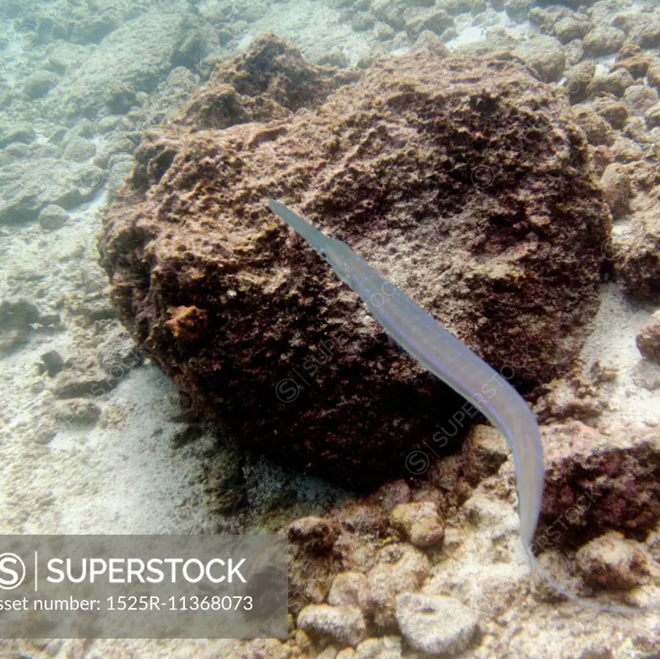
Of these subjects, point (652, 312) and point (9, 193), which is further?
point (9, 193)

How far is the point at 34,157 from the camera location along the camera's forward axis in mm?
15653

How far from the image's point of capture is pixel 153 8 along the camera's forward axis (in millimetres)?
23662

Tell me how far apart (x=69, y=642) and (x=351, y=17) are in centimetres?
2023

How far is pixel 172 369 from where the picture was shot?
3672mm

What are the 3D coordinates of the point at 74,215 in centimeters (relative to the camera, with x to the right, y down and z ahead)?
(-752, -336, 1204)

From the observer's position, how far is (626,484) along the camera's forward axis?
248cm

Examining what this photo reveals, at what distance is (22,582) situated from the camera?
170 inches

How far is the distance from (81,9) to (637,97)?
31958 millimetres

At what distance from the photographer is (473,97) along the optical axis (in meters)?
3.53

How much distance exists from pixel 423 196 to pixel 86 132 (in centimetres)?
1683

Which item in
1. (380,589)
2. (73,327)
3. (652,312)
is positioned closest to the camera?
(380,589)

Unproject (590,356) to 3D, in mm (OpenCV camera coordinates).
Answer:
(2286, 233, 3423)

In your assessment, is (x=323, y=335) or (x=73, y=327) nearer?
(x=323, y=335)

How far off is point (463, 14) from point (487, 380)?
1638cm

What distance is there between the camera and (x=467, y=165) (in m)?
3.52

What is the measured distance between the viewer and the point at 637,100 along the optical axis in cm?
620

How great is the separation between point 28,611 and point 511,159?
6.29 metres

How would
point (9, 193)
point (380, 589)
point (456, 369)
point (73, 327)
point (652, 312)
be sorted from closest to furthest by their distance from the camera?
point (456, 369) → point (380, 589) → point (652, 312) → point (73, 327) → point (9, 193)

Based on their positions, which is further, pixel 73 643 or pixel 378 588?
pixel 73 643

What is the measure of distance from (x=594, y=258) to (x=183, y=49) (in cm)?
1870

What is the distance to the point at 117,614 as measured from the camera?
12.6ft

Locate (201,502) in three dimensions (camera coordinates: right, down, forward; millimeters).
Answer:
(-1343, 1819, 4182)
